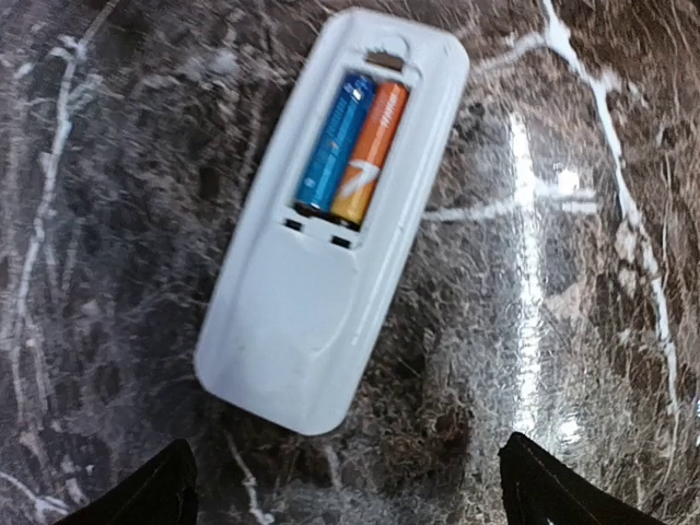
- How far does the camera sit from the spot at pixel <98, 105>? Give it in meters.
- 0.130 m
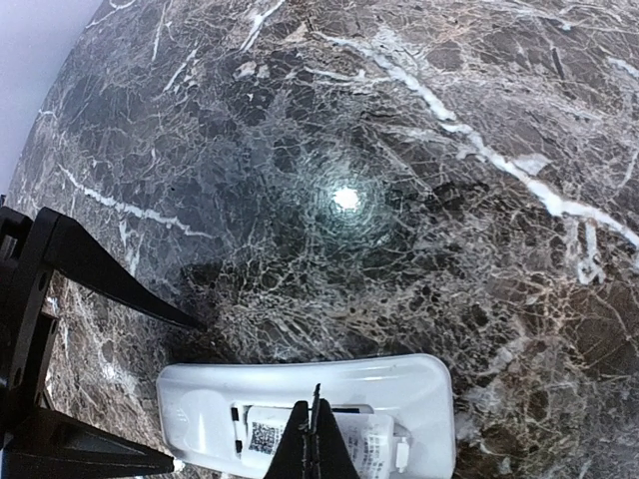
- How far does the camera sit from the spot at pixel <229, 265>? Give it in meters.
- 0.156 m
